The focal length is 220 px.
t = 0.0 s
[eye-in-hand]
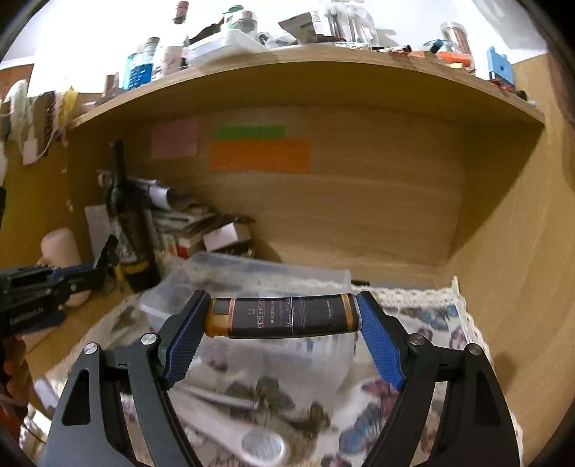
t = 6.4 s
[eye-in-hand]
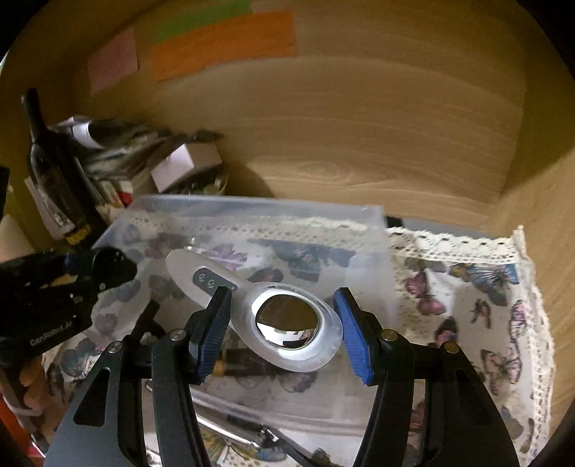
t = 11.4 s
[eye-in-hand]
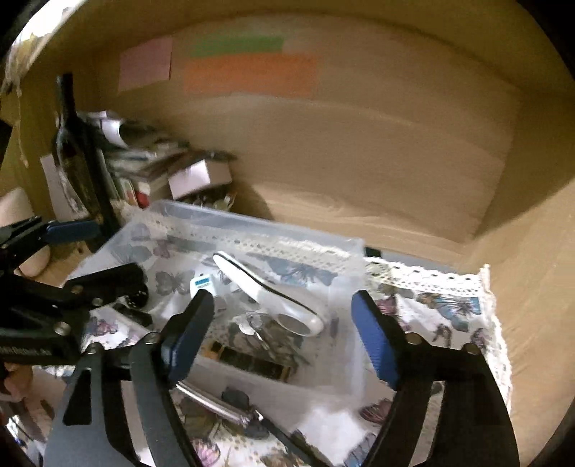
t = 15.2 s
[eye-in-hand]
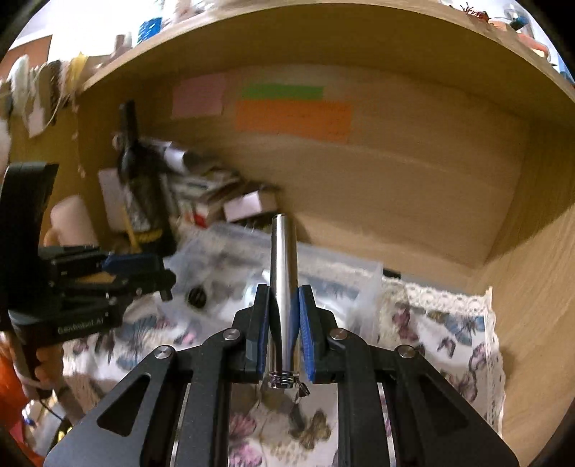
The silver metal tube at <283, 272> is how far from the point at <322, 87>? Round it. 12 in
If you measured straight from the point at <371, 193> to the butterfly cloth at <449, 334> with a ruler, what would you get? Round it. 10 in
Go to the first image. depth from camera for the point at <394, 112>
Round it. 12 in
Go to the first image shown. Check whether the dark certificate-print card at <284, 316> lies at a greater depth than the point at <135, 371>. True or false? true
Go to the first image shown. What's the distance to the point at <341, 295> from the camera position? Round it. 4 in
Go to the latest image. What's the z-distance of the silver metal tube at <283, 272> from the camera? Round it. 5 in
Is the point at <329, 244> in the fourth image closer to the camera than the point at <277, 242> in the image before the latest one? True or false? false
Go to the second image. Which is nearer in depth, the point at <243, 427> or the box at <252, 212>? the point at <243, 427>
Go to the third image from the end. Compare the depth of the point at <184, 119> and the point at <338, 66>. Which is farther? the point at <184, 119>
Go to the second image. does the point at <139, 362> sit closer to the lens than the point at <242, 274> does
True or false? true
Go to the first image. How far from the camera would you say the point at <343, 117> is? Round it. 13 in
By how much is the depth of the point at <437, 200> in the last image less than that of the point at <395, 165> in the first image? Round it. 2 in
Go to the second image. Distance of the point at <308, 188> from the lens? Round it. 12 in
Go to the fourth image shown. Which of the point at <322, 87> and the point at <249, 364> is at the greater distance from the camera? the point at <322, 87>
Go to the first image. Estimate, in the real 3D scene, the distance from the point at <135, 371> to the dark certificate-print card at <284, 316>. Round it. 3 in
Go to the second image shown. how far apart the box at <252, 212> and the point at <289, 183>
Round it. 5 in
